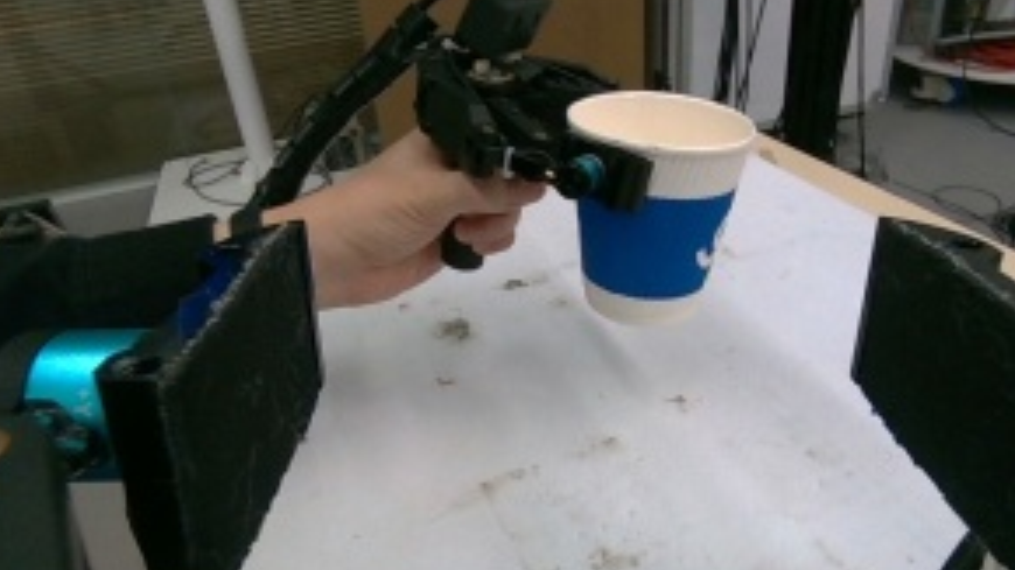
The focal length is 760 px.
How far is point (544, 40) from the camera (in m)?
1.959
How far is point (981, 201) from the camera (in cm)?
218.0
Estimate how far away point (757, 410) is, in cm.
40.6
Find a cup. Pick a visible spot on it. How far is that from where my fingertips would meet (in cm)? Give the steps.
Where the fingertips would meet: at (587, 365), depth ≈ 11.2 cm
Cup: at (649, 246), depth ≈ 33.4 cm
Ahead = object depth - fingertip depth = 33.4 - 11.2 = 22.2 cm
Right of the fingertips ≈ 4.5 cm
Down from the fingertips ≈ -3.6 cm
Distance = sqrt(ahead^2 + right^2 + down^2) = sqrt(22.2^2 + 4.5^2 + (-3.6)^2) = 22.9 cm
